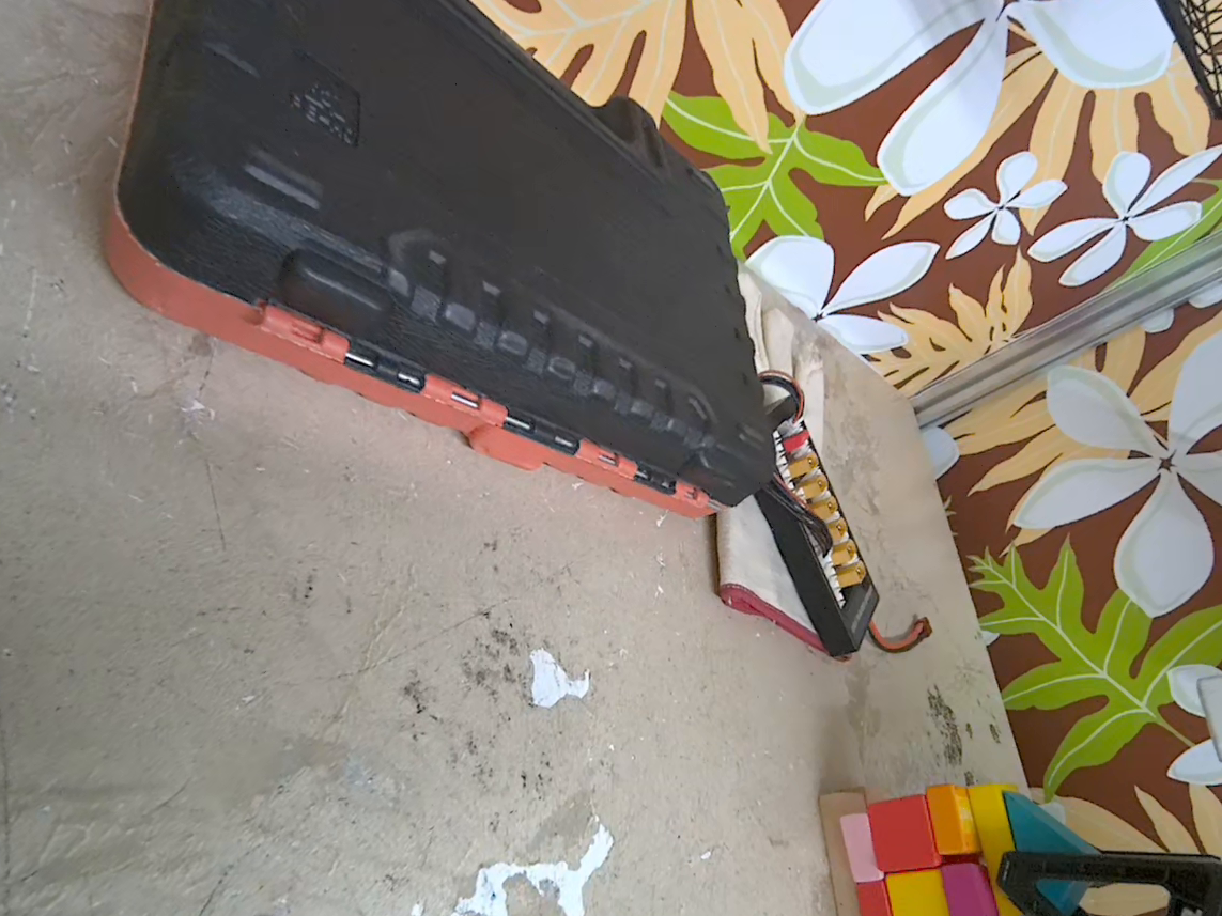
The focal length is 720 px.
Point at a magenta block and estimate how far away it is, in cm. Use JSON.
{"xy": [965, 882], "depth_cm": 32.5}
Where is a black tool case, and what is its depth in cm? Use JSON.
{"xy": [367, 174], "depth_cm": 21.2}
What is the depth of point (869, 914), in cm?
34.9
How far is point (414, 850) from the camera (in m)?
0.21
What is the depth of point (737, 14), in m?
0.43
